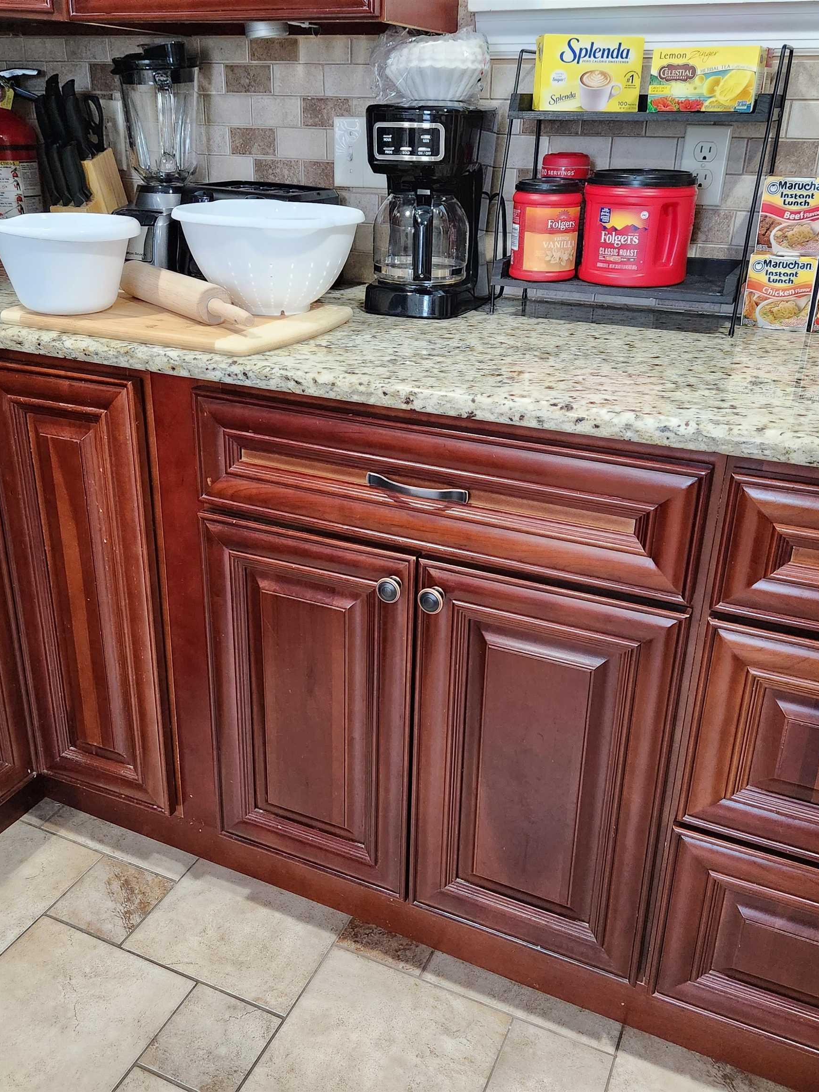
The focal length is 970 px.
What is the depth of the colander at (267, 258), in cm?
141.3
